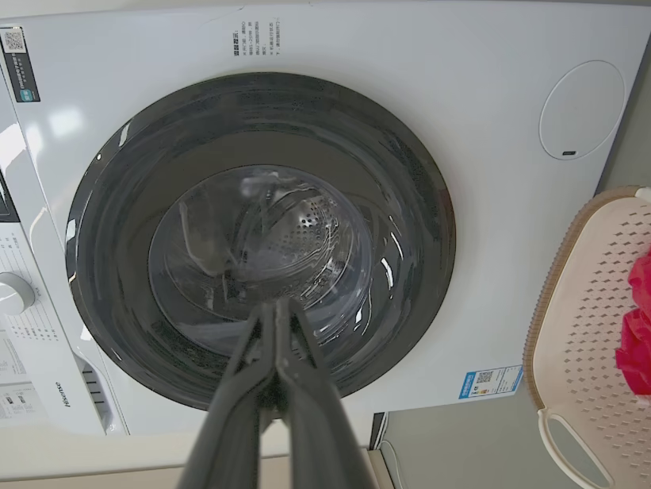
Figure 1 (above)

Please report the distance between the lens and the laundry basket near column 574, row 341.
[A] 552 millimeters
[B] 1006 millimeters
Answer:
A
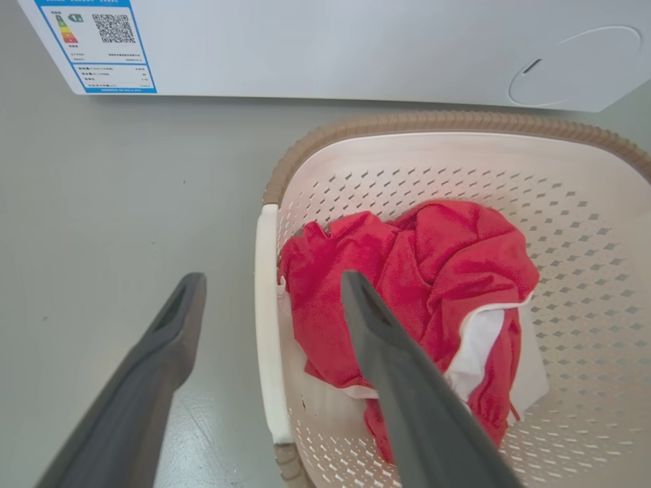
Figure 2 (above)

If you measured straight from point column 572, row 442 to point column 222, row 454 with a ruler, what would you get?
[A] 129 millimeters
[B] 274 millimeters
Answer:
B
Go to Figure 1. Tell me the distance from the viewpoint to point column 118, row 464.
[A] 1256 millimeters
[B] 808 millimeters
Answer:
A
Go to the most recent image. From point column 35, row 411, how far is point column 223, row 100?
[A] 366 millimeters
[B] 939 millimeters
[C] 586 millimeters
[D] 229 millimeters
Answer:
A
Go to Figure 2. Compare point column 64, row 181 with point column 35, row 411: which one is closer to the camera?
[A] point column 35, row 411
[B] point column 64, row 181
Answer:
A
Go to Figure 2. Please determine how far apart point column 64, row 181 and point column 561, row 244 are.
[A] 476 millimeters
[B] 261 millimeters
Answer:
A
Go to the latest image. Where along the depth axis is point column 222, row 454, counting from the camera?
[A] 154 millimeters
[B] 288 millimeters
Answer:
B
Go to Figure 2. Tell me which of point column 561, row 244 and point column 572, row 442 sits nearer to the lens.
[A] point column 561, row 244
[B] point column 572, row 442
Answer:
B
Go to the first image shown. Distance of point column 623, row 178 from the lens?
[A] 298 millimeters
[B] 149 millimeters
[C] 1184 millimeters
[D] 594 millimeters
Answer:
D
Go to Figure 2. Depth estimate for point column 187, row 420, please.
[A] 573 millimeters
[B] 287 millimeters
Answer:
B
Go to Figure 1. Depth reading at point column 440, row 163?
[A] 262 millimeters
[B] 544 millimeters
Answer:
B
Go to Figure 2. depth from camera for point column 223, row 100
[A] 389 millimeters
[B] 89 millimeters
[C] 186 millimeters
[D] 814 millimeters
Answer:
A
